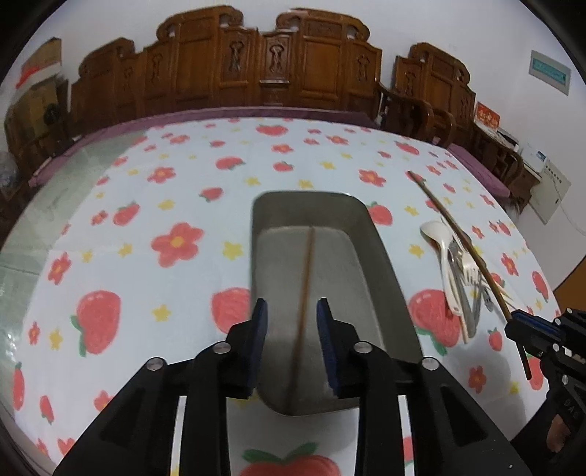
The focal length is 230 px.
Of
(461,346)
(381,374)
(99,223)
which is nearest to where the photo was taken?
(381,374)

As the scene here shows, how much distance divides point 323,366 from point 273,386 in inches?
1.82

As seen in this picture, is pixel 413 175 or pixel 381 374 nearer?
pixel 381 374

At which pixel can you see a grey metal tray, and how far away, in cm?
[381, 256], 20.1 cm

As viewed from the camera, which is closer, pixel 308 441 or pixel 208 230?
pixel 308 441

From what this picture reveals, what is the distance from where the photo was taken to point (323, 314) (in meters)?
0.11

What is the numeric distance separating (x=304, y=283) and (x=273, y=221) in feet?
0.28

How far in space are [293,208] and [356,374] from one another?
0.681 ft

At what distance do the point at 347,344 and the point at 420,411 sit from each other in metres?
0.04

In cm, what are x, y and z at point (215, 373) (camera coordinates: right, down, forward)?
(-2.6, 4.3, 6.6)

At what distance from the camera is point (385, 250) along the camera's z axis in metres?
0.19

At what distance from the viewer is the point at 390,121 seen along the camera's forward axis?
88.5 centimetres

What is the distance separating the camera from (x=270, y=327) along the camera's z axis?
0.19m

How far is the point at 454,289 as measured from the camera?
0.24 m

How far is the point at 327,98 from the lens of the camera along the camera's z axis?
102.9cm

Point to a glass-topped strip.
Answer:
(22, 234)

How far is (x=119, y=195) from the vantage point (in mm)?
301

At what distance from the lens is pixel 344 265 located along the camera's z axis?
0.807 ft

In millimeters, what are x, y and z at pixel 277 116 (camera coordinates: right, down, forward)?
(-70, -612, 908)
